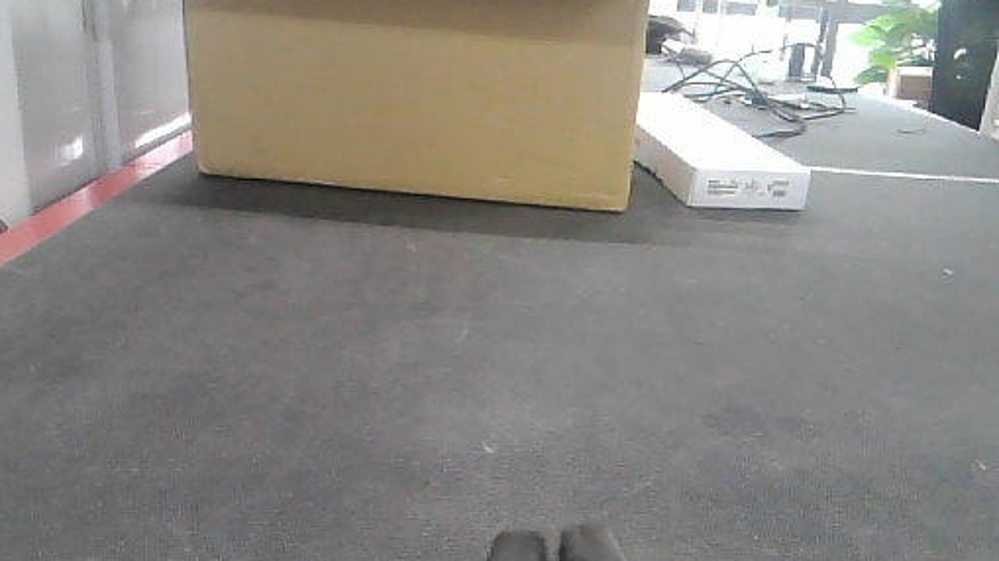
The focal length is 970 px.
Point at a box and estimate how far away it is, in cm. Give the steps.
Position in the image: (362, 61)
Opposite edges: (186, 45), (637, 86)
Size in the image = √((637 - 186)² + (86 - 45)²) = 453 px
Physical size ≈ 45.0 cm
Distance = focal length × physical size / size in the image = 970 × 45.0 / 453 = 96.4 cm
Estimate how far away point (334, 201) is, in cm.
99.0
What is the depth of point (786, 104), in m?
1.967
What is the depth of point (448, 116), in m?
0.992
